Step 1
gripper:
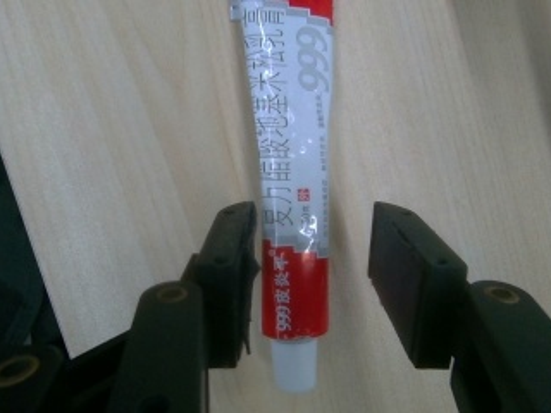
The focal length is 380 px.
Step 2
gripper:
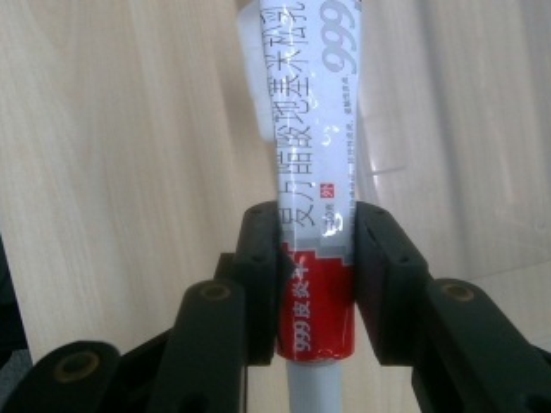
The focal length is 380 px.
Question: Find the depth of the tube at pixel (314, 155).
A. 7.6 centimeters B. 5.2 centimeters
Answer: A.

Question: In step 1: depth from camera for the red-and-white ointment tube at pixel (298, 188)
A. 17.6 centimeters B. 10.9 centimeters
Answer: B.

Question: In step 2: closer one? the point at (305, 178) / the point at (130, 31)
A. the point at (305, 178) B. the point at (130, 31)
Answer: A.

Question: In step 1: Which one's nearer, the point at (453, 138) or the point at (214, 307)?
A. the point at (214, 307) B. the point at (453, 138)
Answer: A.

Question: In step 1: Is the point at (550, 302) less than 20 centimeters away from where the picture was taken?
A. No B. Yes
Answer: B.

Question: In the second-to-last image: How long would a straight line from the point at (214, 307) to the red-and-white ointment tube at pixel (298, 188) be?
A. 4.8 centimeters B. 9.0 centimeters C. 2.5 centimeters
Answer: A.

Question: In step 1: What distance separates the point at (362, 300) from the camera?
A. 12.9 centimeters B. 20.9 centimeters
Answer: A.

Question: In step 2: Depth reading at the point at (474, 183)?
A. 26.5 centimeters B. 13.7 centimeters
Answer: A.

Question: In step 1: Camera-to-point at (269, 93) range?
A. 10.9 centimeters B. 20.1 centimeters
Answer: A.

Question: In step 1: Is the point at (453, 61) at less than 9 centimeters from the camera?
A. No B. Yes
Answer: A.

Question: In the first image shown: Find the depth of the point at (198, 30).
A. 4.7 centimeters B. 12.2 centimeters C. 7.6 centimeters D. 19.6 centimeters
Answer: B.

